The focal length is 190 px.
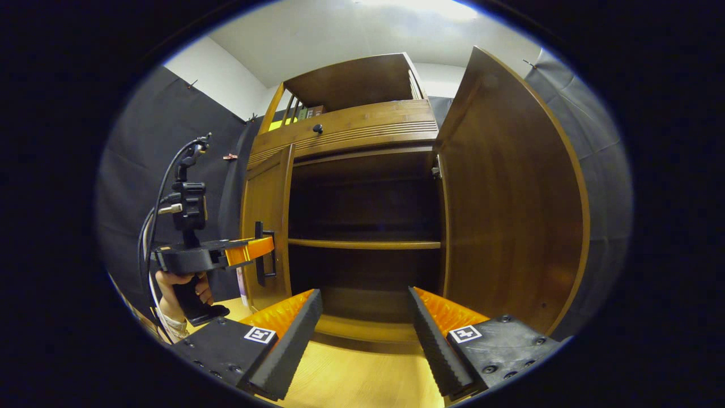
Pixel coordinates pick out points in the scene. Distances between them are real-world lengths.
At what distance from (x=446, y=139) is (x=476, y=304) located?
0.914 feet

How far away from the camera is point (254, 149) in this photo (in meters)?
0.495

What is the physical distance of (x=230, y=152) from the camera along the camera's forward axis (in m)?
0.967

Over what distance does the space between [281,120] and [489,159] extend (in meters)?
1.253

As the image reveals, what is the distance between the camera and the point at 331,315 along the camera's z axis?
1.616 ft

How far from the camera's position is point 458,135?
21.2 cm

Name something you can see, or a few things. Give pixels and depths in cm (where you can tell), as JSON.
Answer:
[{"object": "floor", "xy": [351, 379]}, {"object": "shelf", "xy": [362, 245], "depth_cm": 36.1}, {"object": "black knob", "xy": [318, 128], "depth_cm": 40.9}]

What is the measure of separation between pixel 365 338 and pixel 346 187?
665 millimetres

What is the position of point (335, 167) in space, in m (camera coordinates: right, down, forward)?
(-0.079, -0.130, 0.492)

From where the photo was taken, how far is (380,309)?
54.2 centimetres

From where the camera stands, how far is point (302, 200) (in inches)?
32.65

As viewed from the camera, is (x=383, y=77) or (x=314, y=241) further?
(x=383, y=77)

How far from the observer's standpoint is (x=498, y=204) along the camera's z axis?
13.8cm

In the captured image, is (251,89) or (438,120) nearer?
(438,120)

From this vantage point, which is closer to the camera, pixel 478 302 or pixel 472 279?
pixel 478 302

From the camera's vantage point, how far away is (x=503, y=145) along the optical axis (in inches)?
4.57

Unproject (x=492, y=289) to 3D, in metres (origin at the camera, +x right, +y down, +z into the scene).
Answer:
(0.129, 0.093, 0.131)

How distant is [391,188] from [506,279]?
0.656 meters
